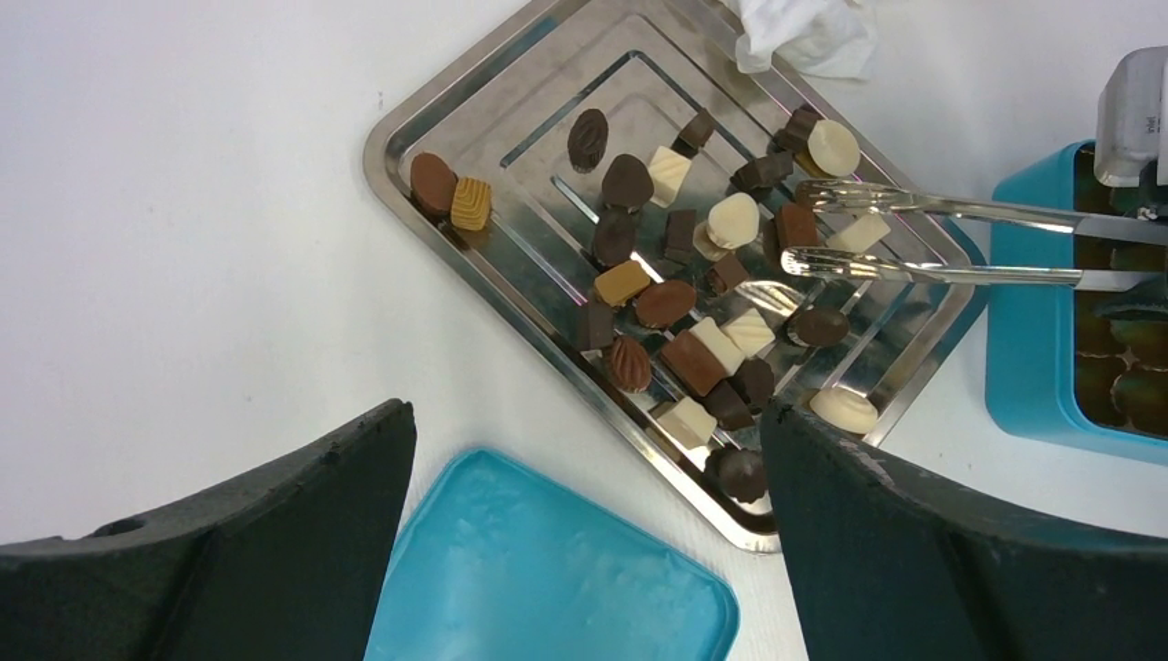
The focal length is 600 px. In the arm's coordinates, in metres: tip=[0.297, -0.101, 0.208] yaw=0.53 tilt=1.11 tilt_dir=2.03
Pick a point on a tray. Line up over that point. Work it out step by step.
Tray: pixel (630, 58)
Going straight down, the gripper lands at: (547, 440)
Offset right in the picture ≈ 0.052 m
Offset up in the picture ≈ 0.248 m
Picture right, in the arm's axes = (cos(yaw), sin(yaw)) = (cos(0.53), sin(0.53)) = (0.863, 0.506)
Picture up, in the arm's axes = (-sin(yaw), cos(yaw)) = (-0.506, 0.863)
Move = offset right × picture right + offset up × picture up = 0.052 × (0.863, 0.506) + 0.248 × (-0.506, 0.863) = (-0.081, 0.240) m
Target = tip + move = (0.297, -0.101) + (-0.081, 0.240) = (0.216, 0.139) m
Distance to move = √((-0.081)² + 0.240²) = 0.253 m
Lined up to begin with (within 0.02 m)? 0.253 ≥ 0.02, so no
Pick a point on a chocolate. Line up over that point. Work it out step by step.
Chocolate: pixel (590, 130)
Going straight down, the gripper lands at: (547, 440)
Offset right in the picture ≈ 0.024 m
Offset up in the picture ≈ 0.187 m
Picture right, in the arm's axes = (cos(yaw), sin(yaw)) = (cos(0.53), sin(0.53)) = (0.863, 0.506)
Picture up, in the arm's axes = (-sin(yaw), cos(yaw)) = (-0.506, 0.863)
Move = offset right × picture right + offset up × picture up = 0.024 × (0.863, 0.506) + 0.187 × (-0.506, 0.863) = (-0.074, 0.174) m
Target = tip + move = (0.297, -0.101) + (-0.074, 0.174) = (0.223, 0.073) m
Distance to move = √((-0.074)² + 0.174²) = 0.189 m
Lined up to begin with (within 0.02 m)? 0.189 ≥ 0.02, so no
